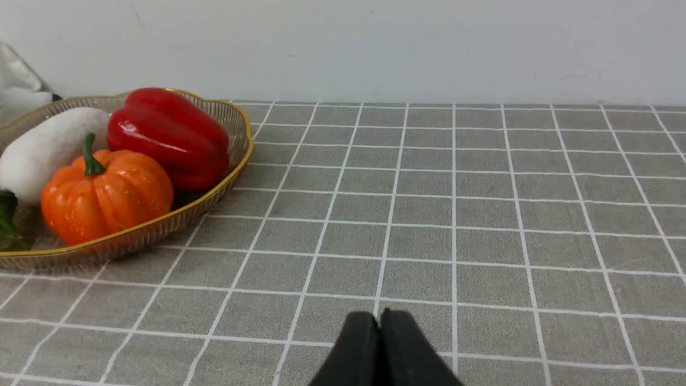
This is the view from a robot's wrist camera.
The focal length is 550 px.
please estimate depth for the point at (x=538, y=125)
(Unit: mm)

513 millimetres

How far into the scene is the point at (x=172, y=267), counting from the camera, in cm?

38.0 centimetres

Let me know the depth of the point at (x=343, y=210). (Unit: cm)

41.3 centimetres

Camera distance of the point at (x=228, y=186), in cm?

42.1 centimetres

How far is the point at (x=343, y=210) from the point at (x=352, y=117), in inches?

6.6 inches

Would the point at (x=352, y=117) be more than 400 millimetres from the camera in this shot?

Yes

